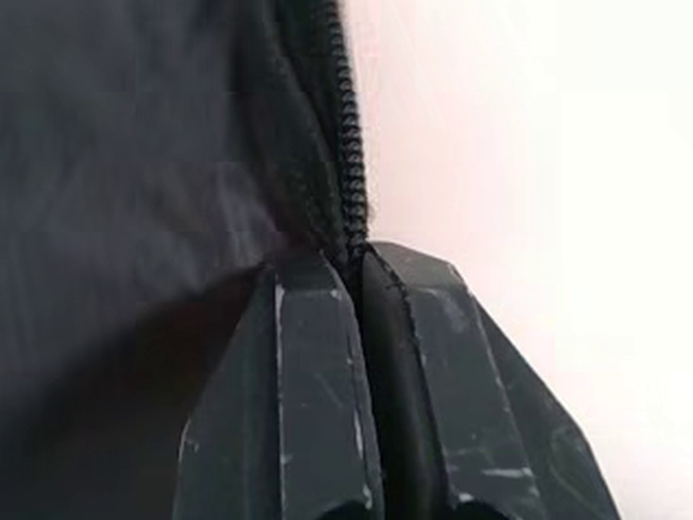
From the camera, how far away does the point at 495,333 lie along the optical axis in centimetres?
7.9

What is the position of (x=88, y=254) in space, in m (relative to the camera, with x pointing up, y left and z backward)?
(0.001, 0.033, -0.108)

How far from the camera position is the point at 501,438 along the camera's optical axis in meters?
0.07

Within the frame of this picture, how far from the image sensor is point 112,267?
0.351 ft

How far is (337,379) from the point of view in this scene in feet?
0.23

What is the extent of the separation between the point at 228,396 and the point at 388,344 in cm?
1.5

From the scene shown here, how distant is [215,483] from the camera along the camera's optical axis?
0.207 feet

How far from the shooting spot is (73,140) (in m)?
0.11

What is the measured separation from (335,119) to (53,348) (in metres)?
0.04

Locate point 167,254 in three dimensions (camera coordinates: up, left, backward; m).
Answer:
(0.001, 0.022, -0.106)

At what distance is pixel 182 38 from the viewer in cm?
11.3

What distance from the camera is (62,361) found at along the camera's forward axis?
0.10 meters

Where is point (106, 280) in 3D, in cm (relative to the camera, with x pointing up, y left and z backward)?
(-0.3, 3.0, -10.6)

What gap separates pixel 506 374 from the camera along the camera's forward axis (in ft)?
0.24
